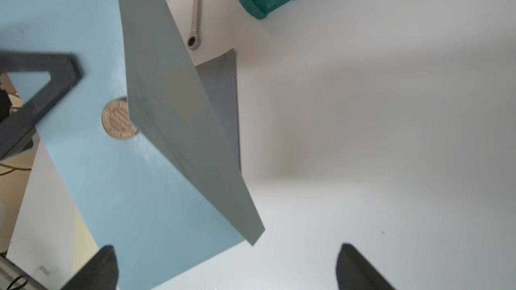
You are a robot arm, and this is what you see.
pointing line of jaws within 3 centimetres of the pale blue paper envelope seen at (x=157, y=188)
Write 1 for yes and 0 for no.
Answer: 0
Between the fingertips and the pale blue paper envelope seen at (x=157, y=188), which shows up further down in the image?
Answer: In the image, the fingertips appear further down.
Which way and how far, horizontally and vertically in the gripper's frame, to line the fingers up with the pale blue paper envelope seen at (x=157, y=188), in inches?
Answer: Shift 1.9 inches to the left and 2.0 inches down.
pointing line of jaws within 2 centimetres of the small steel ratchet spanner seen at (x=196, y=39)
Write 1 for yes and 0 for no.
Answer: 0
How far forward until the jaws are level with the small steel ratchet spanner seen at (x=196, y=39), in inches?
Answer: Close to 14.1 inches.
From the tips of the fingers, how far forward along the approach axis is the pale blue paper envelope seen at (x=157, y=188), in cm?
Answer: Approx. 9.0 centimetres.
